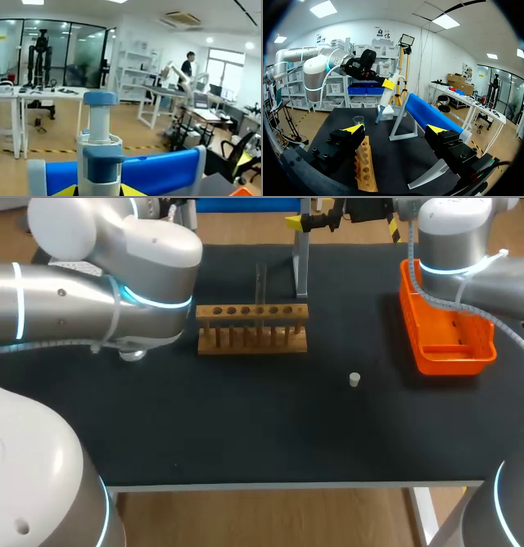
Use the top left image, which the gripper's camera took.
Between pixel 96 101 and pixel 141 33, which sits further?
pixel 141 33

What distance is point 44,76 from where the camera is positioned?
2.769 metres

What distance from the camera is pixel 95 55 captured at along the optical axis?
5.758m

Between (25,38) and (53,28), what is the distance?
99.0cm

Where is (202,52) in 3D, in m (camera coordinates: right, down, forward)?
(2.902, -1.865, 6.153)

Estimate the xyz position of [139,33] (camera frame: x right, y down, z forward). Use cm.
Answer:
(30.3, -188.2, 473.4)

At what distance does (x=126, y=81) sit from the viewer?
15.350 feet

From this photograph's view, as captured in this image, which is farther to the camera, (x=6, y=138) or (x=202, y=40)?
(x=202, y=40)

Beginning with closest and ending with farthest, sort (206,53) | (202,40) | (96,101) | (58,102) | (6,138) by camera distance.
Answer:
(96,101), (6,138), (58,102), (202,40), (206,53)

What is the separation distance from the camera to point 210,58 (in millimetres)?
6102

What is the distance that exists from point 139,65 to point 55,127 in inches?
126.82

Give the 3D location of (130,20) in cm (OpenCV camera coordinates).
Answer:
(9.7, -224.5, 453.9)

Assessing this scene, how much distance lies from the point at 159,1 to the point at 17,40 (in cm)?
435.5

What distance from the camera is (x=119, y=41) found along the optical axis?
463.8 centimetres

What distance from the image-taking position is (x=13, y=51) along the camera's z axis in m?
4.359

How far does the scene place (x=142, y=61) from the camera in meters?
4.974

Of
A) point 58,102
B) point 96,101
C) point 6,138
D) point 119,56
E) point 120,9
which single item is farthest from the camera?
point 119,56

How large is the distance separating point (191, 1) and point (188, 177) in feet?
10.877

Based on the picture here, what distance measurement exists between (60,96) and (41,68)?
1.514 meters

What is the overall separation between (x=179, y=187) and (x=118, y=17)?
17.294ft

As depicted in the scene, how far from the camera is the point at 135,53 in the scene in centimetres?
472.6

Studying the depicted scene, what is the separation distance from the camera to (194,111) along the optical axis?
2.036 m

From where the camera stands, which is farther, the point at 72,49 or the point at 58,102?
the point at 72,49
